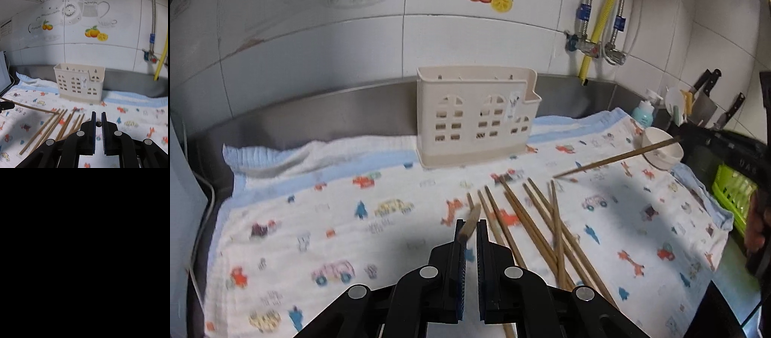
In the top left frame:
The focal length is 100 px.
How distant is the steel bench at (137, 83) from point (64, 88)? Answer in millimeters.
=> About 335 millimeters.
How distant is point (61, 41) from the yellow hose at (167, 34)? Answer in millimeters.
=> About 475 millimeters.
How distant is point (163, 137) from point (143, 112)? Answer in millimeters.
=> About 139 millimeters.
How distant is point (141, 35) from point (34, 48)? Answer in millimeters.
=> About 539 millimeters.
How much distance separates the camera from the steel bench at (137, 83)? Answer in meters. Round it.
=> About 0.41 meters from the camera.
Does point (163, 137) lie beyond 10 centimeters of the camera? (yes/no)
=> Yes
